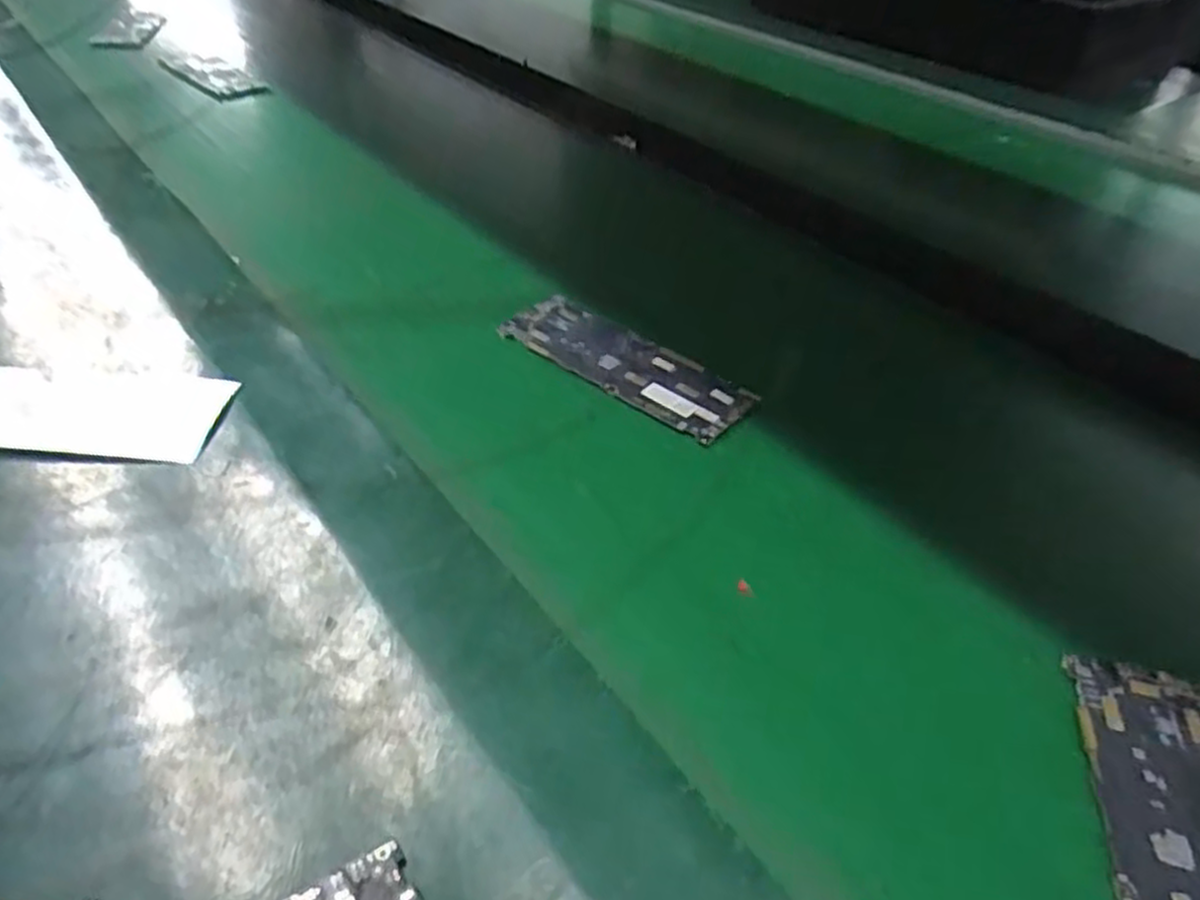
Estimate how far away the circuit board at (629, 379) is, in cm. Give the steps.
Opposite edges: (522, 310), (735, 425)
Physical size ≈ 11.3 cm
Size in pixels = √((735 - 522)² + (425 - 310)²) = 242 px
Focal length ≈ 770 px
Distance = focal length × physical size / size in pixels = 770 × 11.3 / 242 = 36.0 cm
